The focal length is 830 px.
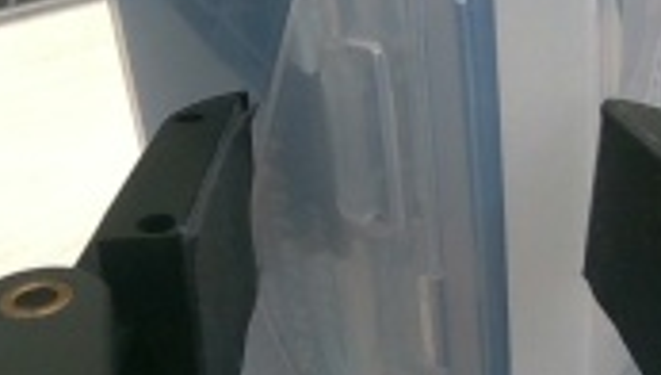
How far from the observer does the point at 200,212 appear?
3.44 inches

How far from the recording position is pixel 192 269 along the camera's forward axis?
83 mm

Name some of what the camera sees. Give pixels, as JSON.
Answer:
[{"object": "container", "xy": [555, 109]}]

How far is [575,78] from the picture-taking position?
144mm

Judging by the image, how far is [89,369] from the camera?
0.068 metres

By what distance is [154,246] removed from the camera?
0.083 metres

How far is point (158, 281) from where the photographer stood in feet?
0.272

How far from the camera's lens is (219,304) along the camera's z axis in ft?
0.299
